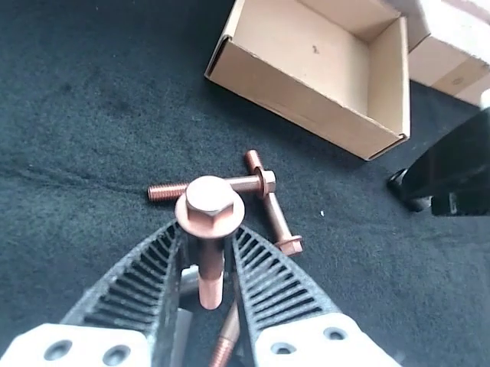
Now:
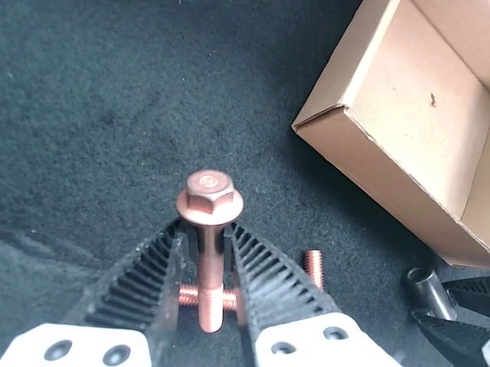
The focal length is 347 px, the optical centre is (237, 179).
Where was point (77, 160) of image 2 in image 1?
[51, 116]
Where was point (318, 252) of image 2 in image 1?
[255, 151]
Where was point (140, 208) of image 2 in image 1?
[107, 141]
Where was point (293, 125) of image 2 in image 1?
[205, 73]
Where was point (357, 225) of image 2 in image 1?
[279, 133]
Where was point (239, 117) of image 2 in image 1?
[164, 74]
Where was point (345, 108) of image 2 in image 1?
[229, 38]
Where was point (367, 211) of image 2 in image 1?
[285, 123]
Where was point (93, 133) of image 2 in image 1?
[57, 98]
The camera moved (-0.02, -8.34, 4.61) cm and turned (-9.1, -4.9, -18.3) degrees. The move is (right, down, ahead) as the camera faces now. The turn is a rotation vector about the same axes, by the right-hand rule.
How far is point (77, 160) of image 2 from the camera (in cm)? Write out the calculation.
Match in image 1: (51, 116)
Lens distortion: small
Corrected for the turn = (51, 116) rotated by (9.1, 4.9, 18.3) degrees = (116, 9)
Shift in y = 9 − 160 = -151 px
Pixels from centre = 9 − 179 = -170 px
Depth = (focal length × move down − pixels from centre × move ahead) / shift = (347 × (-8.34) − (-170) × 4.61) / (-151) = (-2893.98 − (-783.7)) / (-151) = -2110.28 / (-151) = 14.0 cm
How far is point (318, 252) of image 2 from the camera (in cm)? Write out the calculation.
Match in image 1: (255, 151)
Lens distortion: small
Corrected for the turn = (255, 151) rotated by (9.1, 4.9, 18.3) degrees = (302, 107)
Shift in y = 107 − 252 = -145 px
Pixels from centre = 107 − 179 = -72 px
Depth = (focal length × move down − pixels from centre × move ahead) / shift = (347 × (-8.34) − (-72) × 4.61) / (-145) = (-2893.98 − (-331.92)) / (-145) = -2562.06 / (-145) = 17.7 cm
